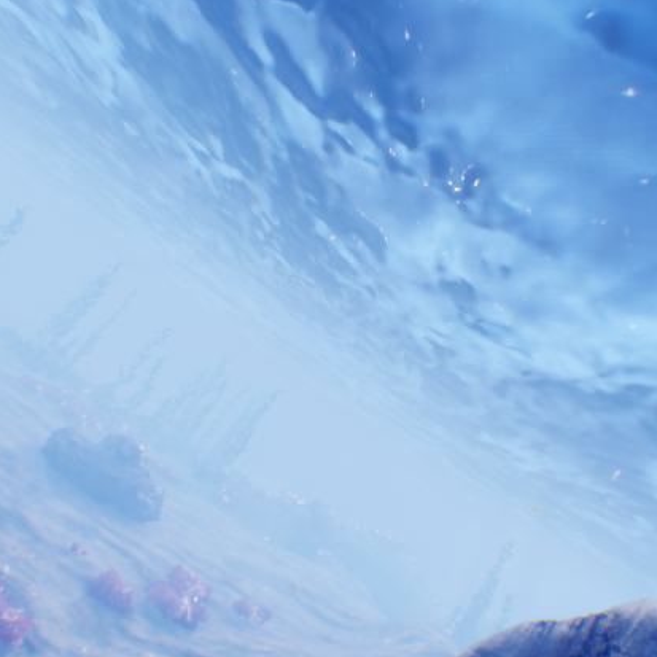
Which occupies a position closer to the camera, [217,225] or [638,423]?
[638,423]

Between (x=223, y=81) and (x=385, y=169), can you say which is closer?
(x=385, y=169)

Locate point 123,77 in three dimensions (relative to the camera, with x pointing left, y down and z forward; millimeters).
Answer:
(7455, -9318, 19693)

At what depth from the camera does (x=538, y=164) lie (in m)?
9.60

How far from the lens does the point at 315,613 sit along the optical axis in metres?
21.4

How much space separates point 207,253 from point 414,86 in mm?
28718

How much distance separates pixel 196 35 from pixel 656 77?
38.1 ft

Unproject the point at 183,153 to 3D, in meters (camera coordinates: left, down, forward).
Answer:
(6.03, -7.49, 22.48)

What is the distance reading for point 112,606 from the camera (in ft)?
43.5

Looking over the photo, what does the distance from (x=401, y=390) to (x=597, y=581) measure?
124ft

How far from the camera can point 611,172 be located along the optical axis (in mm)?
8592

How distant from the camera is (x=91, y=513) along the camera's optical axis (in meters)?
18.3

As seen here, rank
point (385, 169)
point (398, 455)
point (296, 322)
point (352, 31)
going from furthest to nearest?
point (398, 455) → point (296, 322) → point (385, 169) → point (352, 31)

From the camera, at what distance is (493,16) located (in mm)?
7722

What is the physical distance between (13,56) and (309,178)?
19.7 meters

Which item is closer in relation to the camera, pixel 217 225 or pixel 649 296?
pixel 649 296

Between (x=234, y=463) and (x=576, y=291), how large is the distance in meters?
54.1

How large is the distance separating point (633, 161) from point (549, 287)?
16.5ft

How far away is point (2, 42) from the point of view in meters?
25.8

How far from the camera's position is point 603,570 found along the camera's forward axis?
144ft

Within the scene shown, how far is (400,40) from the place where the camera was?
30.8ft

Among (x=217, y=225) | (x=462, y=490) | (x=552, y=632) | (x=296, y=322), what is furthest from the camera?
(x=462, y=490)

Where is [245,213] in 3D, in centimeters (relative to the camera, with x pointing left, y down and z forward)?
(366, -529, 2395)
